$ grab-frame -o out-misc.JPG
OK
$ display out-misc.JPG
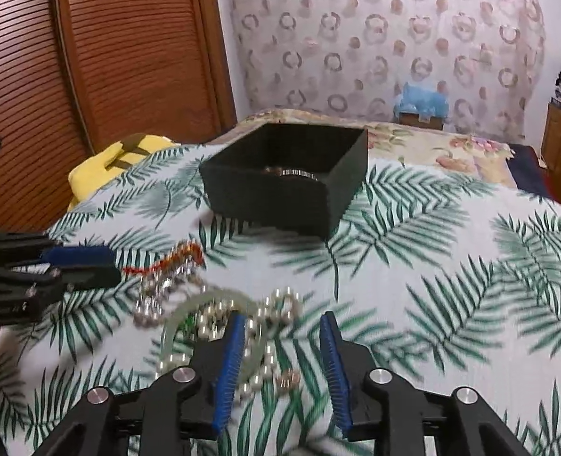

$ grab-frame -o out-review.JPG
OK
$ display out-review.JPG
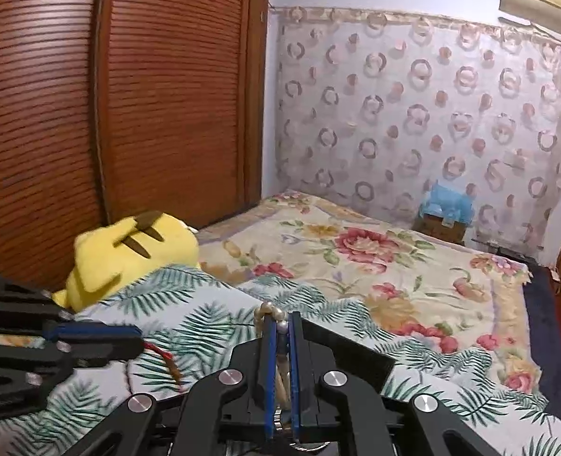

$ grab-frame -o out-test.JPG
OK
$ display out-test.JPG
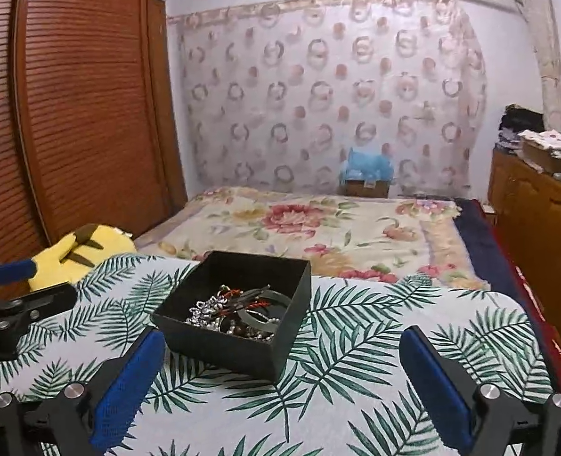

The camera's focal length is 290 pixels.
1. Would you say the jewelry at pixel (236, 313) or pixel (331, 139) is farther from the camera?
pixel (331, 139)
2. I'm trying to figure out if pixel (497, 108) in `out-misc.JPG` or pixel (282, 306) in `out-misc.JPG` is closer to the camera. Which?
pixel (282, 306) in `out-misc.JPG`
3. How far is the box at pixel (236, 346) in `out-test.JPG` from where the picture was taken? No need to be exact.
approx. 9 in
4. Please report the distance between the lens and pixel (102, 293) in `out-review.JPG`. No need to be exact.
approx. 22 in
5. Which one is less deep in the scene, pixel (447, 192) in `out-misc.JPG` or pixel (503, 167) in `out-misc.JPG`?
pixel (447, 192) in `out-misc.JPG`
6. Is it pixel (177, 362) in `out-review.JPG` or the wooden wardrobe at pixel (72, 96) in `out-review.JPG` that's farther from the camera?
the wooden wardrobe at pixel (72, 96) in `out-review.JPG`
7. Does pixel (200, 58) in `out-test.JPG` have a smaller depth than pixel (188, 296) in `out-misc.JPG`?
no
